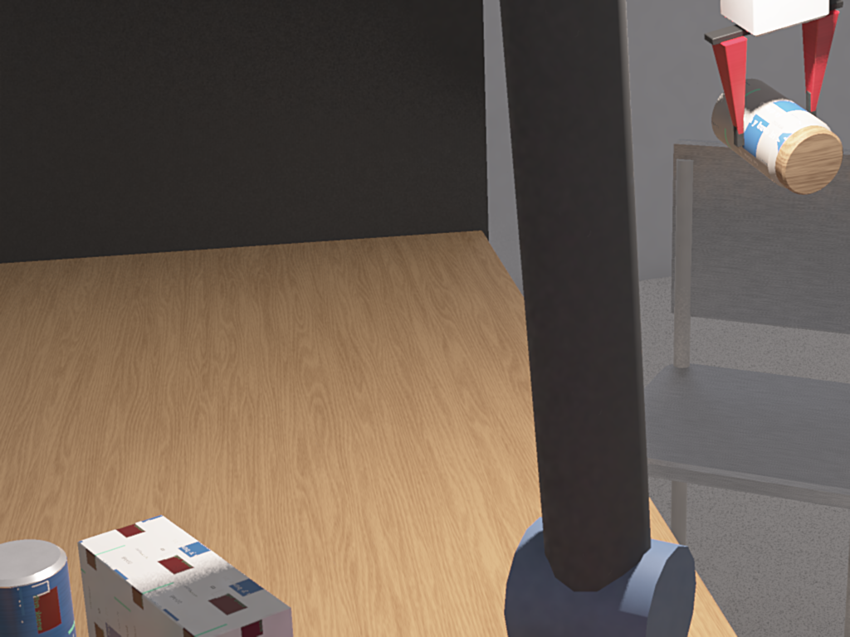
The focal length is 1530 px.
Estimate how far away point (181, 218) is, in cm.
238.2
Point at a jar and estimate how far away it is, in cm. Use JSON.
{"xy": [781, 139], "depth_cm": 128.0}
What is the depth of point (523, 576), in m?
1.086
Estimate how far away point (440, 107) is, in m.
2.379
